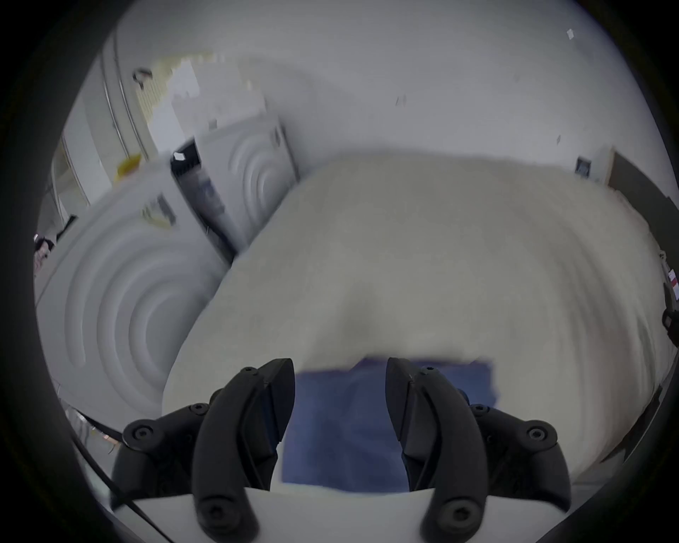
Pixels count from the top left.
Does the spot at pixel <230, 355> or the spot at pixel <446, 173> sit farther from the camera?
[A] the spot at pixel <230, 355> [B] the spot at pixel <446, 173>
B
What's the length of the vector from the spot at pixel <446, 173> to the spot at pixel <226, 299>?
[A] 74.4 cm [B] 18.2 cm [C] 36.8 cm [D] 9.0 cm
A
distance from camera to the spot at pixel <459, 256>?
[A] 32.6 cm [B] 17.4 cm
A
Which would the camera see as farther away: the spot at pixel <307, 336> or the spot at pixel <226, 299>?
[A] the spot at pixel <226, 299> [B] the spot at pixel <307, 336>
A
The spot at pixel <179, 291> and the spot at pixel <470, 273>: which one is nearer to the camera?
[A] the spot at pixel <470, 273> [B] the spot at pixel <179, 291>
A
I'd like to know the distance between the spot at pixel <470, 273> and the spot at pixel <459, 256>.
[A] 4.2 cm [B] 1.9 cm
A
